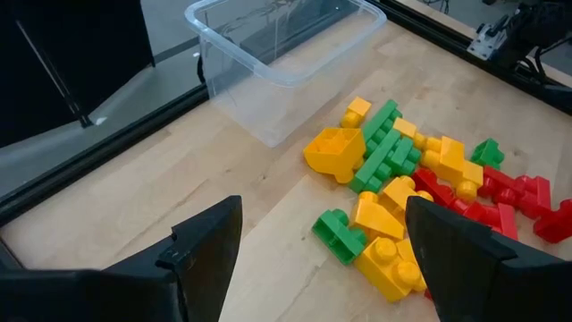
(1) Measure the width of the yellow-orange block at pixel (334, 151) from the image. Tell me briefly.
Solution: The real width of the yellow-orange block at pixel (334, 151) is roughly 7.8 centimeters.
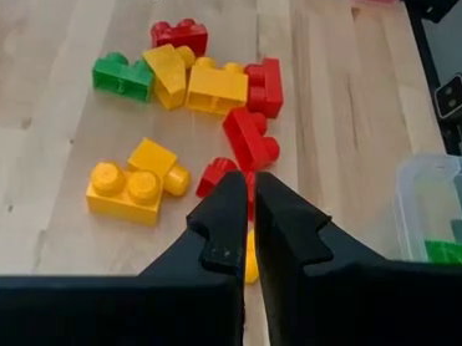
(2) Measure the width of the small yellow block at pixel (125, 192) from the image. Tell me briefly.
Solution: The real width of the small yellow block at pixel (125, 192) is roughly 6.2 centimeters.
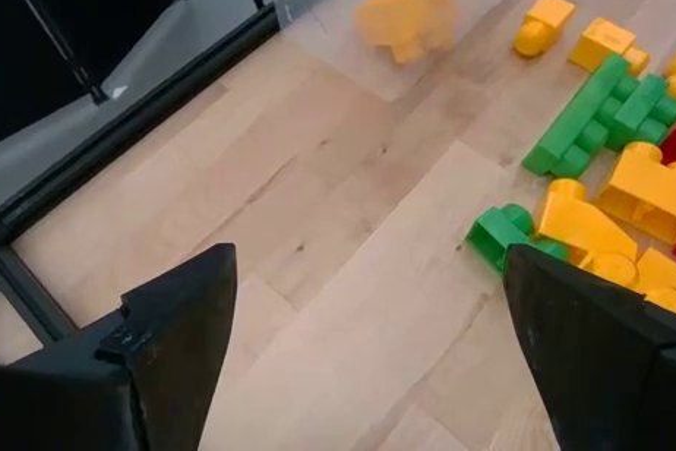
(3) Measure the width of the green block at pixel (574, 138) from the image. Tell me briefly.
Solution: The real width of the green block at pixel (574, 138) is roughly 3.9 centimeters.
